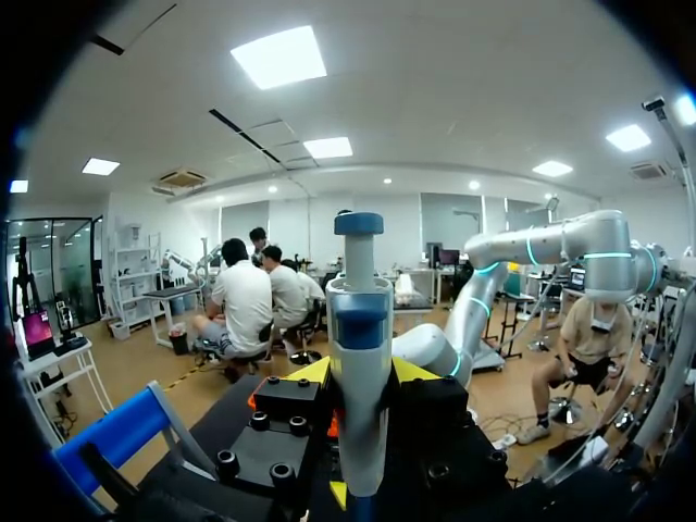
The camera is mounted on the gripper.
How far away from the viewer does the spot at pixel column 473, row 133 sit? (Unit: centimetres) The camera is 221 cm from the spot at pixel column 473, row 133.
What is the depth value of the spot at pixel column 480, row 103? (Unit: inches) 62 in from the camera.
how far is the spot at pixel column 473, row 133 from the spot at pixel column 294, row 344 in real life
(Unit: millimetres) Best guess: 3506 mm.
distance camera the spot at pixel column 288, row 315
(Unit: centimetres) It's roughly 227 cm from the lens.
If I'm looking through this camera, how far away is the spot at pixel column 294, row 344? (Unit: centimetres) The camera is 279 cm from the spot at pixel column 294, row 344.
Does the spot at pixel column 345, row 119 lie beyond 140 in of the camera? no
